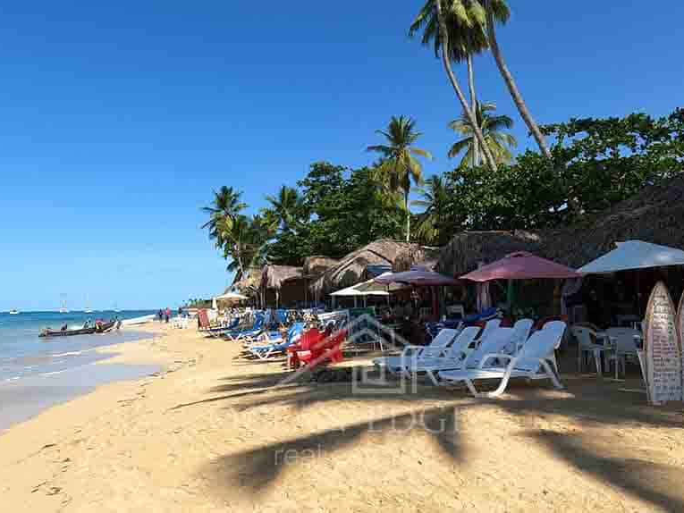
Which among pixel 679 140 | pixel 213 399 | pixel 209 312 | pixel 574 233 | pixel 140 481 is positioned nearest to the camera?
pixel 140 481

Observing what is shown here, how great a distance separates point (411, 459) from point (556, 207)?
13.2m

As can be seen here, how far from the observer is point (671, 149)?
1321 centimetres

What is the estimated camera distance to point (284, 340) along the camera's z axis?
11460mm

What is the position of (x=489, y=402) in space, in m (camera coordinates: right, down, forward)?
(1.48, 1.47, 5.16)

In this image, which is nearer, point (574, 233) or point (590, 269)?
point (590, 269)

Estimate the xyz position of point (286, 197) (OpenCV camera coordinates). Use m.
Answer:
(-3.75, -4.00, 34.41)

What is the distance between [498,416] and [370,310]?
9.32 meters

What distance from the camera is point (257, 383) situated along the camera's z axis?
782 cm

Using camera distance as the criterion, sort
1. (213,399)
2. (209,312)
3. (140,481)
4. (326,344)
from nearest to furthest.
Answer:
(140,481) → (213,399) → (326,344) → (209,312)

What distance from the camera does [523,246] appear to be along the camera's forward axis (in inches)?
463

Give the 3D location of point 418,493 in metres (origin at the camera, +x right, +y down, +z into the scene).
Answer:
(0.49, 1.53, 3.30)

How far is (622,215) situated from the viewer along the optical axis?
400 inches

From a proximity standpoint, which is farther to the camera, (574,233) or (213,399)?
(574,233)

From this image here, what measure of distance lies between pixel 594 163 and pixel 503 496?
1279cm

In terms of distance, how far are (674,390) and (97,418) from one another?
22.8 ft

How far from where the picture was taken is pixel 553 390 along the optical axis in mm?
5836

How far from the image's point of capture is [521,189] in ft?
50.1

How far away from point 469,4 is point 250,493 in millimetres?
20519

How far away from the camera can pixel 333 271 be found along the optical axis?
54.4ft

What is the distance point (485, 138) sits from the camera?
2738cm

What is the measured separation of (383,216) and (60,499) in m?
20.7

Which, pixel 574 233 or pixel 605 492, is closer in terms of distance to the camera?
pixel 605 492
